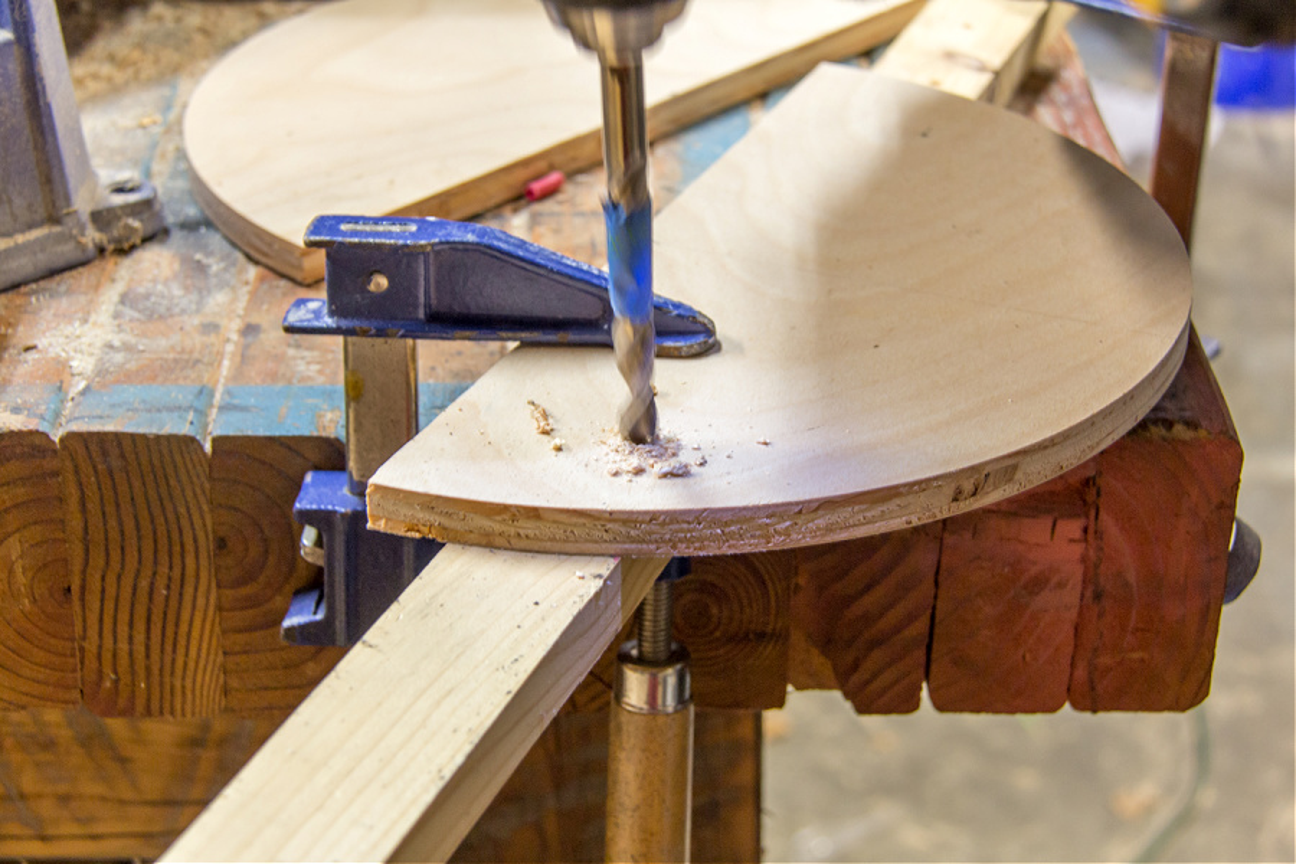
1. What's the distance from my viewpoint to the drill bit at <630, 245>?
512 mm
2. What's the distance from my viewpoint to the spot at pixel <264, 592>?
620 mm
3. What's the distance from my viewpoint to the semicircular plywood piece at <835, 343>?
596 mm
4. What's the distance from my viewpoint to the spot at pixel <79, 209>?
687 mm
